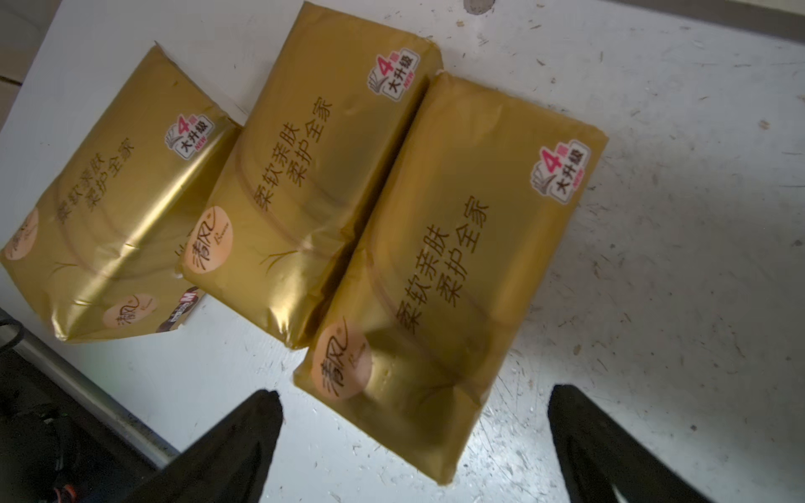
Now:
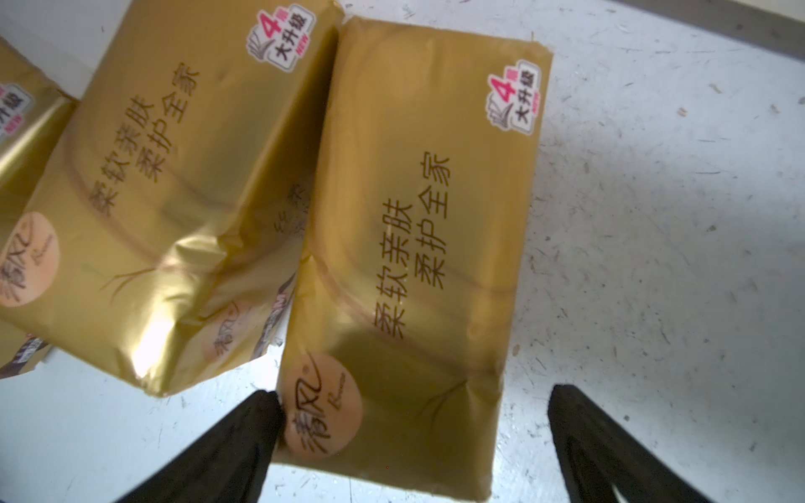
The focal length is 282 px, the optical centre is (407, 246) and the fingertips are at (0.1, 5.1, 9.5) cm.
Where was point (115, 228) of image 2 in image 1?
[270, 220]
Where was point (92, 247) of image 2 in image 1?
[255, 233]
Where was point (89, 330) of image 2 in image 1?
[249, 293]
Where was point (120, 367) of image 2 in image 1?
[268, 323]
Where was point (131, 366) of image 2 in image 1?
[276, 322]
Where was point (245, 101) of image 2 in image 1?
[364, 125]
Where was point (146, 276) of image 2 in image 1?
[291, 256]
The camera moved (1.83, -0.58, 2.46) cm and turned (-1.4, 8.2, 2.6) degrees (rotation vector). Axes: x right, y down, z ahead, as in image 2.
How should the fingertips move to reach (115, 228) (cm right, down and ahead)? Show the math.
Same point in image 1: (270, 220)
Lens distortion: small
Corrected for the turn = (270, 220) rotated by (1.4, -8.2, -2.6) degrees = (214, 218)
Parallax in x = 214 - 115 = 99 px
Pixels from centre = 214 - 407 = -193 px
Depth = (focal length * move right - pixels from centre * move ahead) / parallax = (282 * 1.83 - (-193) * 2.46) / 99 = (516.06 - (-474.78)) / 99 = 990.84 / 99 = 10.0 cm
Right of the camera = (x - centre x) * depth / focal length = (115 - 407) * 10.0 / 282 = -10.4 cm
Down from the camera = (y - centre y) * depth / focal length = (228 - 246) * 10.0 / 282 = -0.6 cm
Offset = (right, down, depth) - fingertips = (-10.4, -0.6, 10.0) - (0.1, 5.1, 9.5) = (-10.5, -5.7, 0.5) cm
Is that point where the fingertips would close? no
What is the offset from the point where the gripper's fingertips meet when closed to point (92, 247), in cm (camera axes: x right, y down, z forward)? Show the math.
Same point in image 1: (255, 233)
Lens distortion: small
Corrected for the turn = (255, 233) rotated by (1.4, -8.2, -2.6) degrees = (197, 233)
Parallax in x = 197 - 92 = 105 px
Pixels from centre = 197 - 407 = -210 px
Depth = (focal length * move right - pixels from centre * move ahead) / parallax = (282 * 1.83 - (-210) * 2.46) / 105 = (516.06 - (-516.6)) / 105 = 1032.66 / 105 = 9.8 cm
Right of the camera = (x - centre x) * depth / focal length = (92 - 407) * 9.8 / 282 = -10.9 cm
Down from the camera = (y - centre y) * depth / focal length = (247 - 246) * 9.8 / 282 = 0.0 cm
Offset = (right, down, depth) - fingertips = (-10.9, 0.0, 9.8) - (0.1, 5.1, 9.5) = (-11.0, -5.1, 0.3) cm
Is that point where the fingertips would close? no
